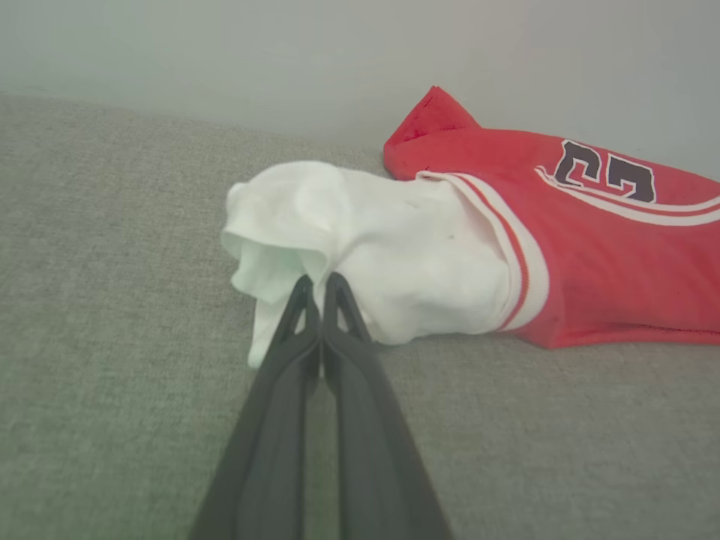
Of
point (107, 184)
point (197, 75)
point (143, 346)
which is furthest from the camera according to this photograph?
point (197, 75)

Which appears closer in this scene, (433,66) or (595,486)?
(595,486)

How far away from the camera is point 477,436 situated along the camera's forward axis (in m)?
0.132

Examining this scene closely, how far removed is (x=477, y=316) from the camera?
134 mm

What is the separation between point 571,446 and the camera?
0.139 metres

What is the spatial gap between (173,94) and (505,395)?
395mm

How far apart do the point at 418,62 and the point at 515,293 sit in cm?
30.3

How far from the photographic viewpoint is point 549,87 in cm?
38.2

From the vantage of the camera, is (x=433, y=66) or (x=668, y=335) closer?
(x=668, y=335)

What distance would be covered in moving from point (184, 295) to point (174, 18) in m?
0.305

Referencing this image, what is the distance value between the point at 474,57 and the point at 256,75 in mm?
214

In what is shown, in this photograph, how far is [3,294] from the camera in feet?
0.387

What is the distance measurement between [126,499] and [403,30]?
0.383 meters

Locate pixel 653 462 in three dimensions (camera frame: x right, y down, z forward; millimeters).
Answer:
(113, 74, 144)

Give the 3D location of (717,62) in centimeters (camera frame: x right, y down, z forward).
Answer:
(37.2, -21.5, 37.3)

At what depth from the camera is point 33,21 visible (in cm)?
28.7

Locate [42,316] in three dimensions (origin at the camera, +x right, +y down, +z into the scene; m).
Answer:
(-0.110, 0.016, 0.117)

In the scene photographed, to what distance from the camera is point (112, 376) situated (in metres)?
0.112

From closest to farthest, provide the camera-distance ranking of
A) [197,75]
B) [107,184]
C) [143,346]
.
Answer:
1. [143,346]
2. [107,184]
3. [197,75]

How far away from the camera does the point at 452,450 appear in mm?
127

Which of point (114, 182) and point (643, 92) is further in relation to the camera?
point (643, 92)

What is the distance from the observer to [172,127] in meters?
0.217

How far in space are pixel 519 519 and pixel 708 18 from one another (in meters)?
0.482
